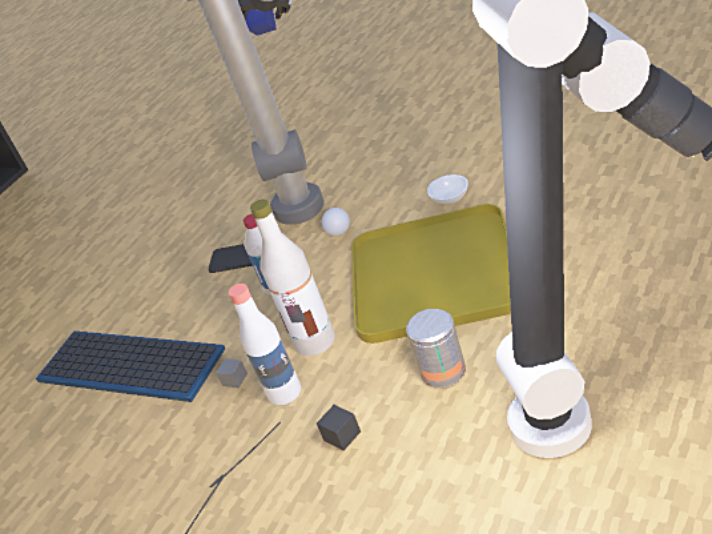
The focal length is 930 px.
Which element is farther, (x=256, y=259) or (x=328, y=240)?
(x=328, y=240)

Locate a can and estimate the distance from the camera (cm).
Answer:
(435, 348), 141.6 cm

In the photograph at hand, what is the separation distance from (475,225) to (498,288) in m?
0.193

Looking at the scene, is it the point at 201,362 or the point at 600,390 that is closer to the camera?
the point at 600,390

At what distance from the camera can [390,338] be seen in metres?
1.591

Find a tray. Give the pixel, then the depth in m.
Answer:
(430, 270), 1.702 m

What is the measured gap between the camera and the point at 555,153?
3.458 ft

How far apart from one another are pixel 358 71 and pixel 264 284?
2.819 ft

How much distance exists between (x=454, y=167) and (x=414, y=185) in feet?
0.310

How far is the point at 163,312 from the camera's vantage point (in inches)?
72.04

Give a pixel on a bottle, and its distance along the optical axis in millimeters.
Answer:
(292,286), 1521 millimeters

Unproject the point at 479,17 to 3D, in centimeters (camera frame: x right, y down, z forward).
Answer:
(13.3, -26.8, 100.3)

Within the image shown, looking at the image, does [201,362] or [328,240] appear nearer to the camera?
[201,362]

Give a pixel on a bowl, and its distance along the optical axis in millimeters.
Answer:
(447, 189), 1880 millimeters

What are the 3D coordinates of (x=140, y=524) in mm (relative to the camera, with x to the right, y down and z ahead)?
(-331, 394, 1425)

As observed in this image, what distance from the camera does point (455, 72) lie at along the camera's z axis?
226.3 centimetres

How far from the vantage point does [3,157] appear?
8.119ft

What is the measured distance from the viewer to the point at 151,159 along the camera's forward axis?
234.5 cm

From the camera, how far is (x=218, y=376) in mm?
1599

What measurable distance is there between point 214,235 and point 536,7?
1.186m

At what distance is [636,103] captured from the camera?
1.104 metres
